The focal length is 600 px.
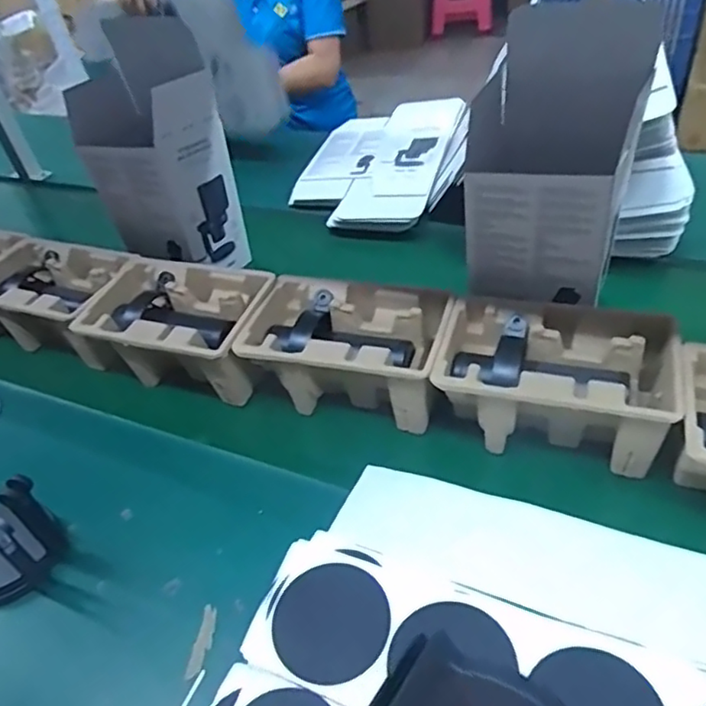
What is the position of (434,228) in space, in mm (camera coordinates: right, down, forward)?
(133, -204, 983)

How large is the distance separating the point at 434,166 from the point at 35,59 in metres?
2.004

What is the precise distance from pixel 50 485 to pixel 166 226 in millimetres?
387

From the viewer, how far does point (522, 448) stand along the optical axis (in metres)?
0.639

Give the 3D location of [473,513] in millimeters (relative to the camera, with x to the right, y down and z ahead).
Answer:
(117, 156, 582)

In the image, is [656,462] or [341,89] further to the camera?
[341,89]

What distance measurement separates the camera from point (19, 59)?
234.7 cm

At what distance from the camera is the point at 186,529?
2.036 ft

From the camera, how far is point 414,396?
2.059 ft

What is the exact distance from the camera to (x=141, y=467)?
68.6 cm

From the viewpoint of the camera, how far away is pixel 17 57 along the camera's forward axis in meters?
2.344

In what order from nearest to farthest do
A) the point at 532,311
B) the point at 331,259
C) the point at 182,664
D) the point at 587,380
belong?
1. the point at 182,664
2. the point at 587,380
3. the point at 532,311
4. the point at 331,259

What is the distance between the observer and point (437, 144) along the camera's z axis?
3.742 feet

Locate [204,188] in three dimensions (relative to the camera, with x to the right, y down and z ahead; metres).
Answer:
(-0.213, -0.236, 0.860)

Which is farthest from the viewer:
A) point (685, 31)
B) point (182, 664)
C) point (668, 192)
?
point (685, 31)

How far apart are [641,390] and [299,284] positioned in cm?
40.6

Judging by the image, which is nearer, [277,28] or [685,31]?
[277,28]

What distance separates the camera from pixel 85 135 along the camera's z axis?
92.8cm

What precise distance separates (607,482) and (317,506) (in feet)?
0.968

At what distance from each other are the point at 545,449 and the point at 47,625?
519 mm

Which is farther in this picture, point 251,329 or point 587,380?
point 251,329

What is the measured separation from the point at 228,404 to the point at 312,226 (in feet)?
1.483

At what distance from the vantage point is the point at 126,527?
0.631m
